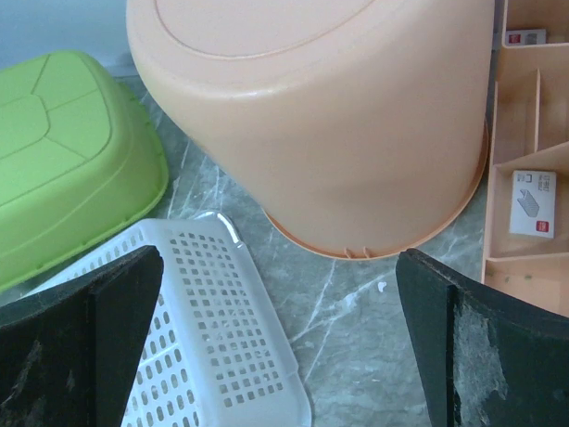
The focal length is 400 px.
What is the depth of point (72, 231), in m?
0.441
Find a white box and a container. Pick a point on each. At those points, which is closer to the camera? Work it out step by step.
White box: pixel (533, 201), depth: about 31.2 cm
Container: pixel (307, 79), depth: about 17.3 cm
Depths: 17.3 < 31.2
Closer: container
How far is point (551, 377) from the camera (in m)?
0.064
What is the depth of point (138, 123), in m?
0.466
